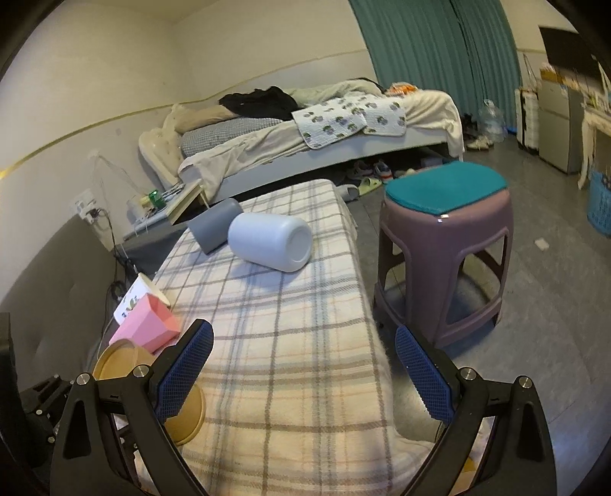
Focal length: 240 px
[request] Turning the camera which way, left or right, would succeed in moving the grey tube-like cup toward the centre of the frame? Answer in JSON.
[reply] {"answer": "left"}
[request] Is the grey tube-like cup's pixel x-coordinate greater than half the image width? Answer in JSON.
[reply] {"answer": "no"}
